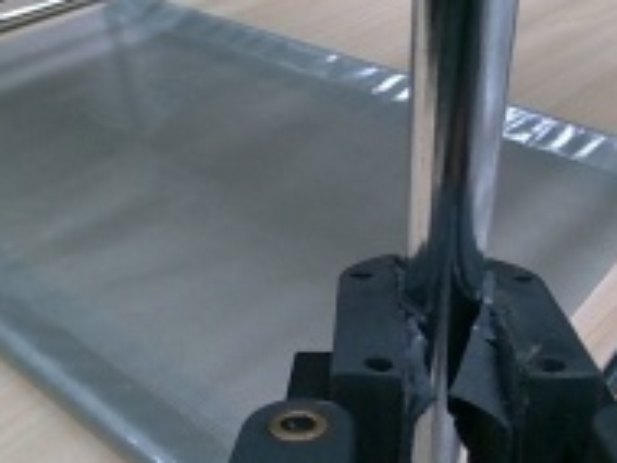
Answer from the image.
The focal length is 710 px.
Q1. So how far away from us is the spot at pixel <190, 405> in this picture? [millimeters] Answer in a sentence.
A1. From the viewpoint of this photo, the spot at pixel <190, 405> is 240 millimetres away.

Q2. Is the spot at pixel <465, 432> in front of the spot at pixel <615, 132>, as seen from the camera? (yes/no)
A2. yes

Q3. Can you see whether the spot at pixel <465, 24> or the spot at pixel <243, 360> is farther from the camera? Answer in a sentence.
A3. Depth comparison of the spot at pixel <465, 24> and the spot at pixel <243, 360>: the farther is the spot at pixel <243, 360>.

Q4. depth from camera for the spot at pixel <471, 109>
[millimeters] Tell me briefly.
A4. The spot at pixel <471, 109> sits 81 millimetres from the camera.

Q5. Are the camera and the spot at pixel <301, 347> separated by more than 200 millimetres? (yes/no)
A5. yes

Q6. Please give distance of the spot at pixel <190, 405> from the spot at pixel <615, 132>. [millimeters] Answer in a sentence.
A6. In the real scene, the spot at pixel <190, 405> and the spot at pixel <615, 132> are separated by 271 millimetres, point to point.

